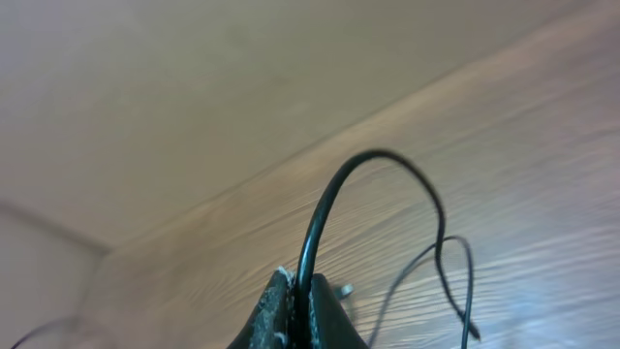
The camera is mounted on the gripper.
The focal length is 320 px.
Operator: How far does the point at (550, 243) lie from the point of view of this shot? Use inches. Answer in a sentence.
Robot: The point at (550, 243) has a depth from the camera of 14.9 inches.
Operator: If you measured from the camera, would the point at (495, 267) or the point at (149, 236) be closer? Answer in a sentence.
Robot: For the point at (495, 267) versus the point at (149, 236), closer to the camera is the point at (495, 267).
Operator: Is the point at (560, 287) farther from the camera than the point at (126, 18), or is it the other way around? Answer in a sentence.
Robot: In this photo, of the point at (560, 287) and the point at (126, 18), the more distant one is the point at (126, 18).
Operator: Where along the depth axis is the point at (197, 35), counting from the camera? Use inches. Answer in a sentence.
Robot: The point at (197, 35) lies at roughly 21.6 inches from the camera.
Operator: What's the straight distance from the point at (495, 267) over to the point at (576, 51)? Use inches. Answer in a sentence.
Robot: Between the point at (495, 267) and the point at (576, 51), the distance is 14.9 inches.
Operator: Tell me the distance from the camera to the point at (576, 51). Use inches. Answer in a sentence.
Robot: The distance between the lens and the point at (576, 51) is 19.6 inches.
